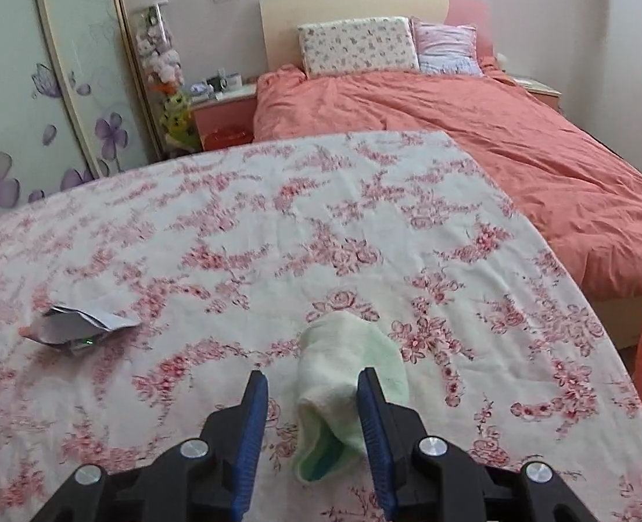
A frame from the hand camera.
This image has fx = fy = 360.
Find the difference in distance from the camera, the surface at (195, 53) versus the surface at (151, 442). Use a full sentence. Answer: The depth gap between the surface at (151, 442) and the farther surface at (195, 53) is 181.6 centimetres.
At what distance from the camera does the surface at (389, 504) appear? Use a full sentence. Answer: The distance between the lens and the surface at (389, 504) is 6.3 centimetres.
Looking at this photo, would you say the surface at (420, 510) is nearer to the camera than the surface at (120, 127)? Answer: yes
